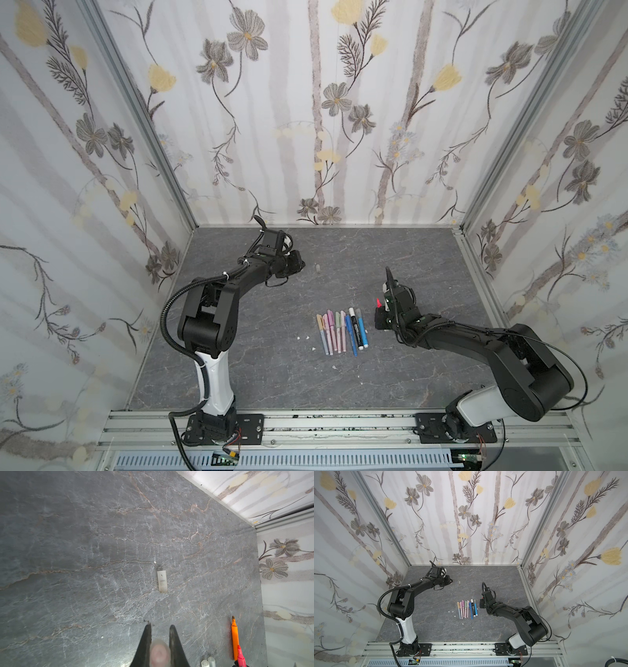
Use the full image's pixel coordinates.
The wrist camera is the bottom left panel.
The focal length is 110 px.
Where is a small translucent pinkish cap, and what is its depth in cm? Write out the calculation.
Pixel: (159, 653)
Edge pixels: (149, 652), (170, 652)
Span in pixels = 170 - 149 = 21 px
Physical span ≈ 1.2 cm
Depth = focal length * physical span / span in pixels = 110 * 1.2 / 21 = 6.3 cm
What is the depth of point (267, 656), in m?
0.56
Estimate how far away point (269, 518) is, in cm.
53.3
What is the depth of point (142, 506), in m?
0.19
